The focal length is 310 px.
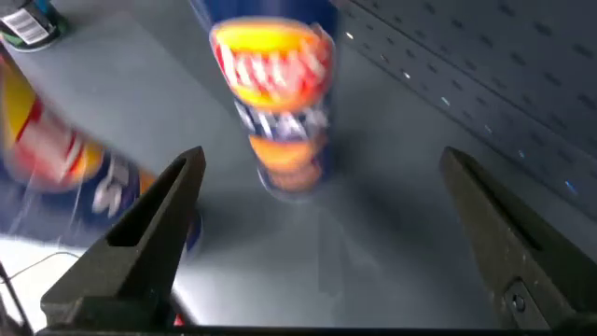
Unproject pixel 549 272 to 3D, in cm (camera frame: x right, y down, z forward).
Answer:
(5.8, 2.4, 6.9)

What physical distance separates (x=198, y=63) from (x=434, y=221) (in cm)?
29.4

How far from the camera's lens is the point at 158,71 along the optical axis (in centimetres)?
34.1

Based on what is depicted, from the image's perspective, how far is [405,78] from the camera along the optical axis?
0.31m

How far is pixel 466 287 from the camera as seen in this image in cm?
23.4

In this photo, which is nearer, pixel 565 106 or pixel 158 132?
pixel 565 106

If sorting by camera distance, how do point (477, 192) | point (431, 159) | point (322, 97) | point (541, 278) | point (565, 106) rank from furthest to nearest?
point (431, 159), point (565, 106), point (322, 97), point (477, 192), point (541, 278)

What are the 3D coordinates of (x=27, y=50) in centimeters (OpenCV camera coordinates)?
(-31.7, -13.8, 35.9)

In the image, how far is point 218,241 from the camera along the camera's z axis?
0.833ft

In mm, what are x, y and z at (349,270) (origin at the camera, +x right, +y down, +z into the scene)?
(42, 82, 242)

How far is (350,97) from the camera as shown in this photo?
314mm

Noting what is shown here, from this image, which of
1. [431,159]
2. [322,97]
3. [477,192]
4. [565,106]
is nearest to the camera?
[477,192]

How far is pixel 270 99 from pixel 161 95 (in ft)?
0.81

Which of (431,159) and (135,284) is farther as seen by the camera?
(431,159)

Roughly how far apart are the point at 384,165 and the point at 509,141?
111 millimetres

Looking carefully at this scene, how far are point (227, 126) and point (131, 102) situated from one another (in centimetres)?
11.2

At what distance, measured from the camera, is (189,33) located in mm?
365

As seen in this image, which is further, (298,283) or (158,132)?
(158,132)

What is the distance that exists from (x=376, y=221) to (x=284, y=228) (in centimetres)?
7.8

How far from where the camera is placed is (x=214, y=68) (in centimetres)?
33.9

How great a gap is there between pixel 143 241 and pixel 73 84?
13.80 inches

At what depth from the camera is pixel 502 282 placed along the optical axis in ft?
0.28

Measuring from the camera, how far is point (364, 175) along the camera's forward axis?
277mm
